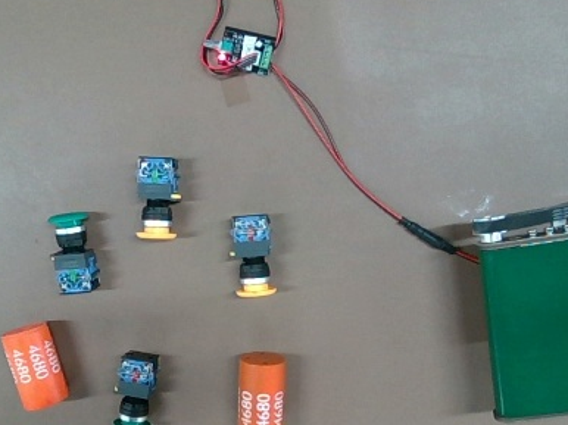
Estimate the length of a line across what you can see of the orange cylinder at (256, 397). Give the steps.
Actual span ≈ 4.2 cm
Edges: (239, 397), (283, 398)
Span in the image = √((283 − 239)² + (398 − 397)²) = 44 px
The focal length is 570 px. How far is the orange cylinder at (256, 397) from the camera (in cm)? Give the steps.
Distance = focal length × actual span ÷ span in the image = 570 × 4.2 ÷ 44 = 54.4 cm
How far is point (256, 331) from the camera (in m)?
0.577
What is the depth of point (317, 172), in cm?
54.7
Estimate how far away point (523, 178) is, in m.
0.529
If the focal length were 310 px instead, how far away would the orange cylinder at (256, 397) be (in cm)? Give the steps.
Distance = focal length × actual span ÷ span in the image = 310 × 4.2 ÷ 44 = 29.6 cm
